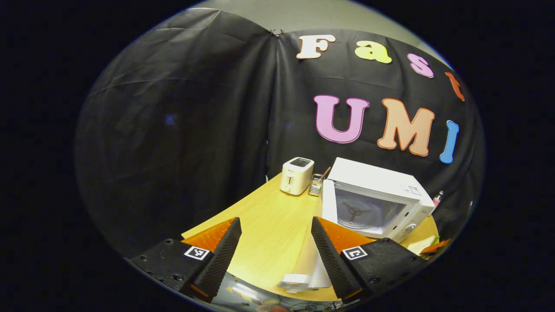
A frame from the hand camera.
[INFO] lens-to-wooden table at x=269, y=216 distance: 50 centimeters
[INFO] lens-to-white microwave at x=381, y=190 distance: 30 centimeters
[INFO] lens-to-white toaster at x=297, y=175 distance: 64 centimeters
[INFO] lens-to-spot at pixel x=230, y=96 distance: 60 centimeters
